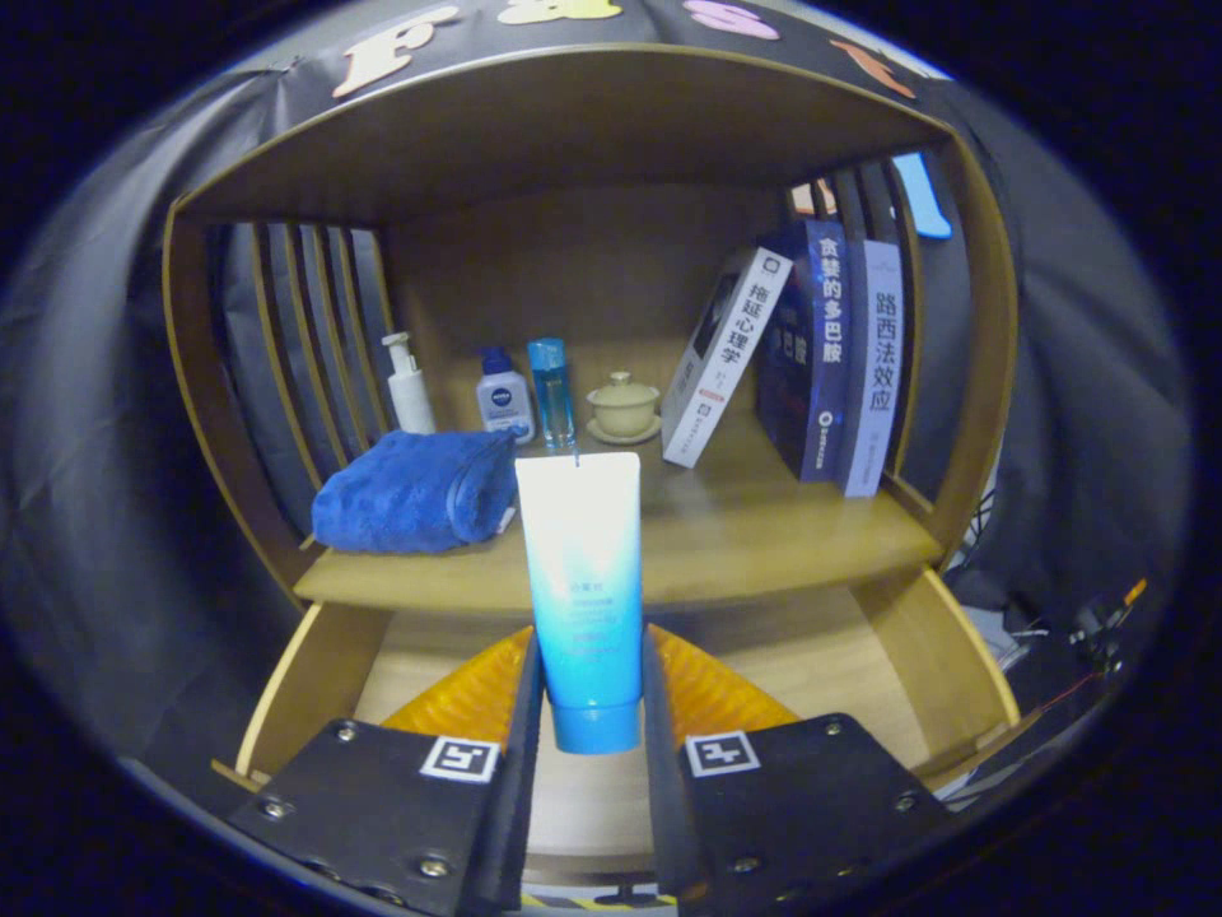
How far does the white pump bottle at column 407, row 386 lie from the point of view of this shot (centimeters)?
The range from the camera to the white pump bottle at column 407, row 386 is 44.4 cm.
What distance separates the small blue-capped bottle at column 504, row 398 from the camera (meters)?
The distance between the lens and the small blue-capped bottle at column 504, row 398 is 0.477 m.
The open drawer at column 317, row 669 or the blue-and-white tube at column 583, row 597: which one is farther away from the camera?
Between the open drawer at column 317, row 669 and the blue-and-white tube at column 583, row 597, the one lying at greater depth is the open drawer.
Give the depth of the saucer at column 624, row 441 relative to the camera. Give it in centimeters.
The saucer at column 624, row 441 is at a depth of 45.1 cm.
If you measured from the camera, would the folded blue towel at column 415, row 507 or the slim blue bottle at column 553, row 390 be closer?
Between the folded blue towel at column 415, row 507 and the slim blue bottle at column 553, row 390, the one that comes first in depth is the folded blue towel.
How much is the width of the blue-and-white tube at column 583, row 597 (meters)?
A gripper closing on the blue-and-white tube at column 583, row 597 needs an opening of about 0.034 m.
